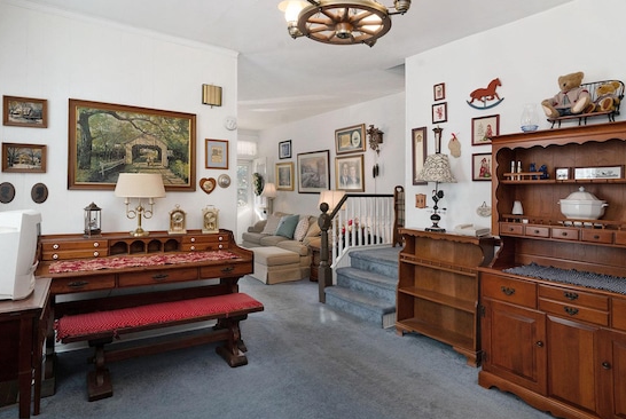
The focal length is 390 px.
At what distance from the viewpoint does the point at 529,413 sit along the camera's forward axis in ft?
8.07

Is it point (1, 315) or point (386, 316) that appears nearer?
point (1, 315)

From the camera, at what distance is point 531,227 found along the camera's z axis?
2742 millimetres

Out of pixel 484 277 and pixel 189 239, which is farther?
pixel 189 239

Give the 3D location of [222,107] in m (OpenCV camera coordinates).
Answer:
(-0.94, -1.07, 4.03)

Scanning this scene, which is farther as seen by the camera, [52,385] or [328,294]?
[328,294]

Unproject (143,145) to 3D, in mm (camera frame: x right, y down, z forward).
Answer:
(-1568, -593, 3611)

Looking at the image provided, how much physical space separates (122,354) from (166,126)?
203 cm

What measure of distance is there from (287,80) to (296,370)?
12.1 feet

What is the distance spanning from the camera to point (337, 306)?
4599 mm

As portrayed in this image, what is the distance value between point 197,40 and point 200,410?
324cm

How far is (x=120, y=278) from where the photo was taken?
2.92m

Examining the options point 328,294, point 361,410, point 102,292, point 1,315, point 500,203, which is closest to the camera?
point 1,315

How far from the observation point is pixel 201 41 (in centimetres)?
382

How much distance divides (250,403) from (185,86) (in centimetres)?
290

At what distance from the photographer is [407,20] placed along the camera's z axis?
330 centimetres

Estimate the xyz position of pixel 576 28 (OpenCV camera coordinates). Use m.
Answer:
(2.05, -1.42, 2.93)

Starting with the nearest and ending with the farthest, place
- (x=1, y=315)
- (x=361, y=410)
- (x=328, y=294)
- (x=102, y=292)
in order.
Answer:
(x=1, y=315)
(x=361, y=410)
(x=102, y=292)
(x=328, y=294)

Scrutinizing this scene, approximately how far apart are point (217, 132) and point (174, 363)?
222 centimetres

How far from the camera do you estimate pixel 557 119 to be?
2.89 meters

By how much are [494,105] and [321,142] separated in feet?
13.8

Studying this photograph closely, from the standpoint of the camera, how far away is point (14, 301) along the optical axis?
6.81ft

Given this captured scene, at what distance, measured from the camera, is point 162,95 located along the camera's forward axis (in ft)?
12.1
